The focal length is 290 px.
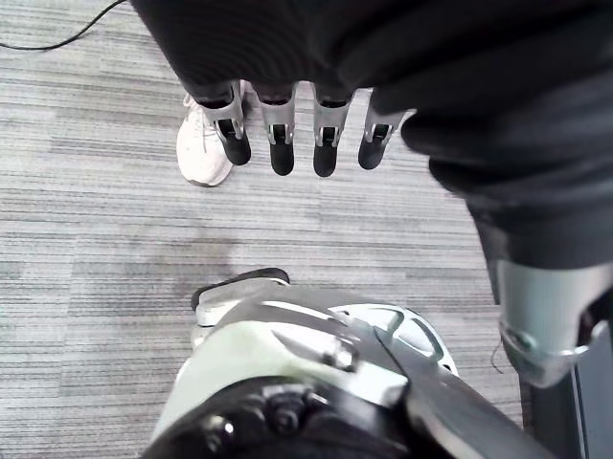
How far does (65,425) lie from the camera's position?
18.92 inches

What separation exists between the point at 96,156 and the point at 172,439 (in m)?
0.649

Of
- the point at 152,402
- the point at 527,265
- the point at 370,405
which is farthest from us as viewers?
the point at 152,402

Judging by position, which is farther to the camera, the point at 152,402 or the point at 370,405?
the point at 152,402

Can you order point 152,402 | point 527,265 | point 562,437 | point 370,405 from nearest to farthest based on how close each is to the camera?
point 527,265
point 370,405
point 152,402
point 562,437

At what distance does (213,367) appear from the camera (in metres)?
0.113

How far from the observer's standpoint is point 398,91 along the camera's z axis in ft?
0.209

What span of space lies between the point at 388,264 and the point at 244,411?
0.587 metres

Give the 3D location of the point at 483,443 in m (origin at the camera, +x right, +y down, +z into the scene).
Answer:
(0.049, 0.059, 0.084)

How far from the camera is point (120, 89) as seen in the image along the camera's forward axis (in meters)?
0.591

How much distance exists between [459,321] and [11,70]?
1.056 meters

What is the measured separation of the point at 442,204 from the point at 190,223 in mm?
571

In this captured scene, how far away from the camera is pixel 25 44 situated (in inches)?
22.39

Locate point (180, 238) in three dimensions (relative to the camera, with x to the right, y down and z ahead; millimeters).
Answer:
(-263, 1, 569)

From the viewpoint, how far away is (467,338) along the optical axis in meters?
0.641

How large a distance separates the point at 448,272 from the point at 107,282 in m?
0.698

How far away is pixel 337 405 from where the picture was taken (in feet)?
0.304

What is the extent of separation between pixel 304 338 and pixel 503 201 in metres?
0.085

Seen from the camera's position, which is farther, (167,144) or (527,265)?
(167,144)

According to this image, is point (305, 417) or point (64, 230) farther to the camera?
point (64, 230)

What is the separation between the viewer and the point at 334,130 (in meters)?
0.160

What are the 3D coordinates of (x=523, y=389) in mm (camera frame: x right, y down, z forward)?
(456, 333, 637)

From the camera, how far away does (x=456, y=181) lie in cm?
7.2
